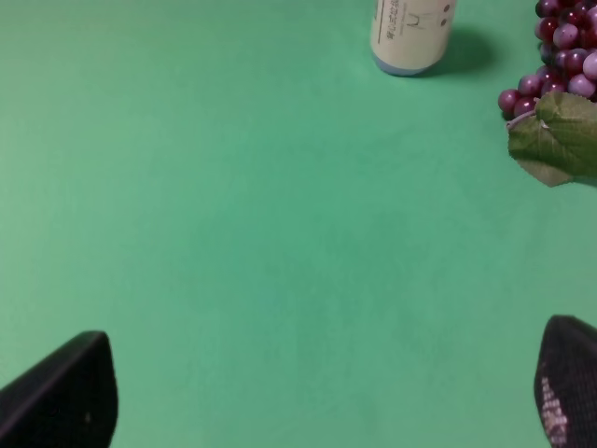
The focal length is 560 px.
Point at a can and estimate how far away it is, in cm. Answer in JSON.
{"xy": [410, 33], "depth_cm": 41.5}
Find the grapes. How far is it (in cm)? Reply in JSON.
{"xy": [560, 88], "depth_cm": 39.0}
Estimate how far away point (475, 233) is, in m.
0.38
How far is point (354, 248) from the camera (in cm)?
37.9
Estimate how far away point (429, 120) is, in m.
0.43
